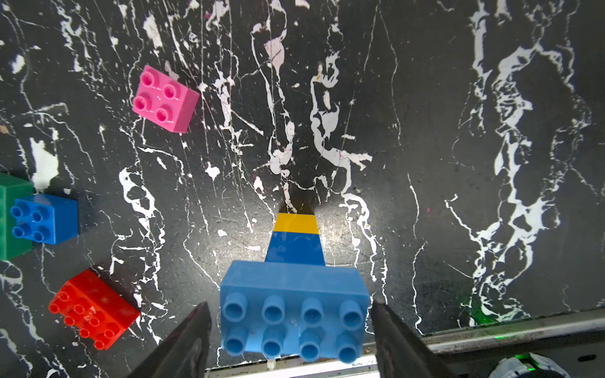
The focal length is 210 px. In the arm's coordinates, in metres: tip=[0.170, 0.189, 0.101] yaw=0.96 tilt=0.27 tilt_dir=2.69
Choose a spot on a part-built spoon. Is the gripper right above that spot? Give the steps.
Part-built spoon: pixel (295, 294)
Spot straight below the gripper: (295, 312)
Offset right in the picture: about 0.001 m
Offset up in the picture: about 0.018 m
Picture right, in the arm's axes = (cos(yaw), sin(yaw)) = (cos(0.96), sin(0.96)) = (0.574, 0.819)
Picture up, in the arm's axes = (-sin(yaw), cos(yaw)) = (-0.819, 0.574)
Move = offset right * picture right + offset up * picture up = 0.001 * (0.574, 0.819) + 0.018 * (-0.819, 0.574) = (-0.014, 0.011) m
Target = tip + move = (0.170, 0.189) + (-0.014, 0.011) = (0.156, 0.200) m
Length of the move = sqrt((-0.014)^2 + 0.011^2) = 0.018 m
Lined up (within 0.02 m)? 0.018 < 0.02, so yes
